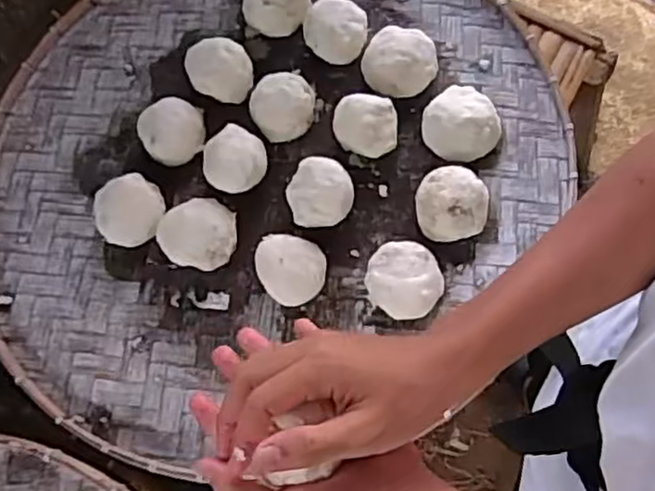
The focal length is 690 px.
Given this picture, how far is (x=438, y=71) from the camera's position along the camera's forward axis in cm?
84.1

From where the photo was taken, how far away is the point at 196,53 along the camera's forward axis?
839mm

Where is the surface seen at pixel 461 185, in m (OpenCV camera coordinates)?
(0.148, -0.066, 0.744)

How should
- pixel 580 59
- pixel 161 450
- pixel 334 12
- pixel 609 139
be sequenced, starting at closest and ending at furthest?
pixel 161 450 < pixel 334 12 < pixel 580 59 < pixel 609 139

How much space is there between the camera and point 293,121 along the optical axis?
811 mm

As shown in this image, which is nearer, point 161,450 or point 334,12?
point 161,450

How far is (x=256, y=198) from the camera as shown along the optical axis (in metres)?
0.821

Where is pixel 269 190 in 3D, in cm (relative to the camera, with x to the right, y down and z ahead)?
(-6.6, -6.5, 82.3)

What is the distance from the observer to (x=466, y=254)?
2.546ft

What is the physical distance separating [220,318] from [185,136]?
219 millimetres

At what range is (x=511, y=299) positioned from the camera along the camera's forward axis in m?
0.431

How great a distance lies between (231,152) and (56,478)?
385 mm

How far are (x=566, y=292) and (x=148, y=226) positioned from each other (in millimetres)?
532

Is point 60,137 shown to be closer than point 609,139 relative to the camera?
Yes

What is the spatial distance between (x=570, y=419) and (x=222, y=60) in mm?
587

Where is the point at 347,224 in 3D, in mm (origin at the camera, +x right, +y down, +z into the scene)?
(25, -24, 803)

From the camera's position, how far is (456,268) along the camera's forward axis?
776mm

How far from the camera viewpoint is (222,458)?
43.7 centimetres

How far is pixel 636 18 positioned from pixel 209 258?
123.5 centimetres

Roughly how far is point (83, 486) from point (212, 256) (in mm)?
268

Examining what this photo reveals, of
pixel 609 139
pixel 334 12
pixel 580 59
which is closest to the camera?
pixel 334 12

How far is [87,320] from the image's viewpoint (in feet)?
2.689

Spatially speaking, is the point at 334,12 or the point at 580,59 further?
the point at 580,59
